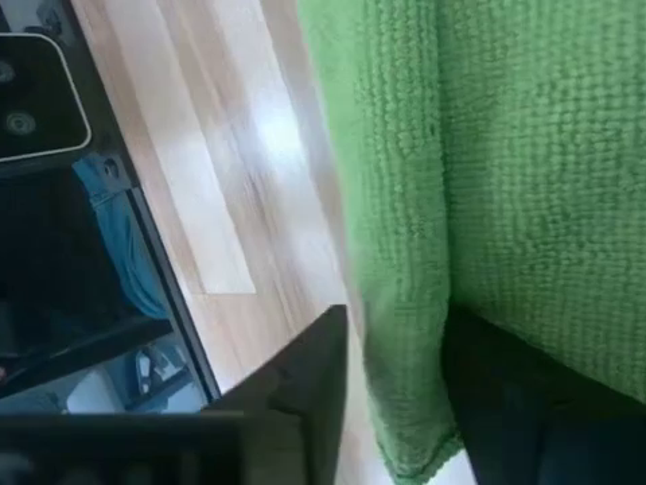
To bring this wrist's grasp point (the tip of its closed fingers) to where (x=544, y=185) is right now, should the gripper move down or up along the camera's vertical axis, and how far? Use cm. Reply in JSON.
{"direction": "up", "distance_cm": 2.9}

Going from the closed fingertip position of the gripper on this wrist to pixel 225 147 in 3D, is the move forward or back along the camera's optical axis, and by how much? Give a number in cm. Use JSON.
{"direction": "forward", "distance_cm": 2.9}

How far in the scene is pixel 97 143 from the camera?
0.185 metres

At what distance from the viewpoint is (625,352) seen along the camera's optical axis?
77mm

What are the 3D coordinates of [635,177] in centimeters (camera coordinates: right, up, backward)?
(5.1, 1.1, -6.7)

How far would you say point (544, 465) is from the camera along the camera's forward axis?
0.059 meters

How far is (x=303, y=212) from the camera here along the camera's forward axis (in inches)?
4.85

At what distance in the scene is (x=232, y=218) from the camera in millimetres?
147

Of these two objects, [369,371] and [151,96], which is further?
[151,96]

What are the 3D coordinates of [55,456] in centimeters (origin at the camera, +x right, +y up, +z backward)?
(-2.1, -1.7, -3.5)

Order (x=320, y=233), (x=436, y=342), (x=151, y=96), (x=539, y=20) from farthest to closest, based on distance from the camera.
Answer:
(x=151, y=96)
(x=320, y=233)
(x=436, y=342)
(x=539, y=20)

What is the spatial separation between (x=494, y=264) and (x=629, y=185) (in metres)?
0.028

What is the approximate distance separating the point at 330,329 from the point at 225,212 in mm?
75

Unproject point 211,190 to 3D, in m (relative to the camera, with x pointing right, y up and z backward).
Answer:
(-0.037, 0.017, -0.149)

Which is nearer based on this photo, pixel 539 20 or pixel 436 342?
pixel 539 20

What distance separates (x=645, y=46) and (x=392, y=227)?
4.9 cm

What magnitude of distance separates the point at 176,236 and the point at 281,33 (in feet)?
0.312

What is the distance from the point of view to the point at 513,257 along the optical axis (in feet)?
0.274

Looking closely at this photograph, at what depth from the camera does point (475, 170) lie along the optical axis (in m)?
0.083

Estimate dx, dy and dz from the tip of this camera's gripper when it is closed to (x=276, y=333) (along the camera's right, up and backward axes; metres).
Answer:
(-0.034, -0.012, -0.044)

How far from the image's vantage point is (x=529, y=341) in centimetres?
8.9

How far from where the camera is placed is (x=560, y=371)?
6.7 cm

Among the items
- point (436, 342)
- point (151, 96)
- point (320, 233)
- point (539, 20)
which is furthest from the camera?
point (151, 96)

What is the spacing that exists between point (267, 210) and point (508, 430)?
9.0cm

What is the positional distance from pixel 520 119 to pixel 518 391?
0.046 m

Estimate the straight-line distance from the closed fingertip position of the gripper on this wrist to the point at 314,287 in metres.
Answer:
0.031

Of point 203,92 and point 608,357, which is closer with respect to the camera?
point 608,357
